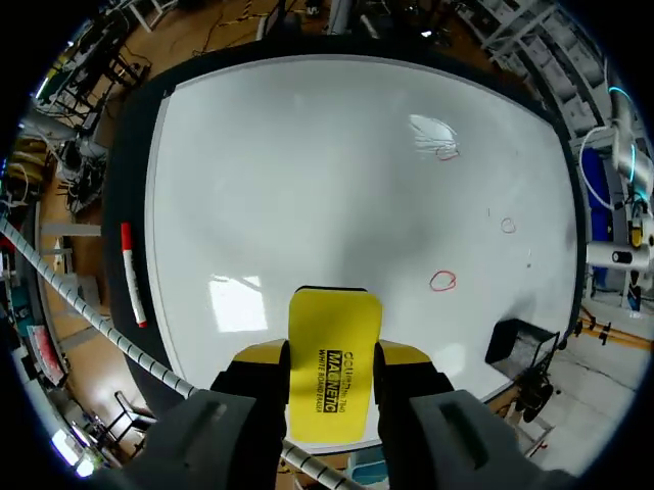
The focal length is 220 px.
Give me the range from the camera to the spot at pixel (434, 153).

227 mm

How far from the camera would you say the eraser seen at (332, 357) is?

98 mm

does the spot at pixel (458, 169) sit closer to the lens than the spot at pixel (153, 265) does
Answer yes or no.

no

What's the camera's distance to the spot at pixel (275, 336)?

215 mm

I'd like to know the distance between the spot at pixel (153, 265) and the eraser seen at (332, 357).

244 mm

